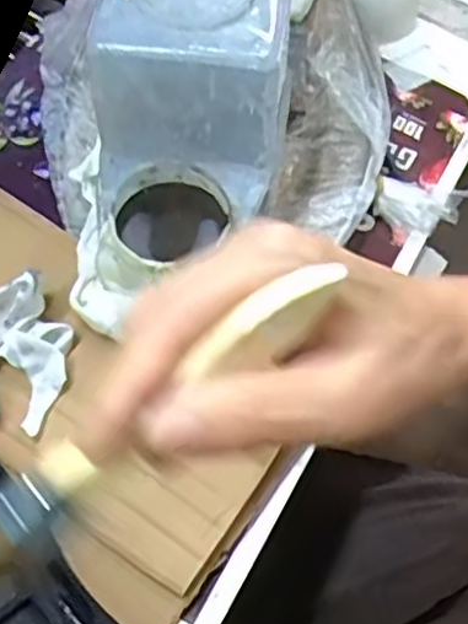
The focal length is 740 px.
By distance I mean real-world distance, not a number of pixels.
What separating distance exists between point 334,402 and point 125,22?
0.838 ft

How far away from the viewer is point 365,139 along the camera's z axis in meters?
0.480

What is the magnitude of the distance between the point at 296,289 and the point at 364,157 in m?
0.302

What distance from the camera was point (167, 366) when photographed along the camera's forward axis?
20.1cm

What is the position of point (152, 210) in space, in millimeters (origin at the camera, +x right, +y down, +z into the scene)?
(-49, -62, 451)

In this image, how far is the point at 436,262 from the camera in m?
0.496

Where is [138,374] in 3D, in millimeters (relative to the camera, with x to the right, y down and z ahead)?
(-26, 17, 199)

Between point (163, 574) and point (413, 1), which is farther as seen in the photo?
point (413, 1)

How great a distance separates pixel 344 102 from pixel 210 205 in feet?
0.457

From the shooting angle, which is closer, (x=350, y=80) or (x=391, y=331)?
(x=391, y=331)

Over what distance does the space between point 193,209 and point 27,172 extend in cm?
13.3

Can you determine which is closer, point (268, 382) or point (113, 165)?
point (268, 382)

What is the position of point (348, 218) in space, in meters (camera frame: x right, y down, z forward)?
(0.071, -0.058, 0.458)

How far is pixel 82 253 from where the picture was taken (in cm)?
43.4

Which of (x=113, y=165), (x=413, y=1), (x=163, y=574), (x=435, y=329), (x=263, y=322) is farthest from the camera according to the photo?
(x=413, y=1)

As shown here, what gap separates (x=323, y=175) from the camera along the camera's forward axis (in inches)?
19.00

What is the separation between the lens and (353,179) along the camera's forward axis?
471 mm

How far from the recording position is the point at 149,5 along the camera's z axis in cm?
37.9

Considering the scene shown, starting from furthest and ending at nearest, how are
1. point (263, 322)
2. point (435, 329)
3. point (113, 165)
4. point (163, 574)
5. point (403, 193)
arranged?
point (403, 193), point (113, 165), point (163, 574), point (435, 329), point (263, 322)

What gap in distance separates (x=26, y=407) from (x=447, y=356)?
25.3 centimetres

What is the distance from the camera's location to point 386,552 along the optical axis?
18.14 inches

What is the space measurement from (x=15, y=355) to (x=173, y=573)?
14.0 centimetres

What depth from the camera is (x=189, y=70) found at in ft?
1.200
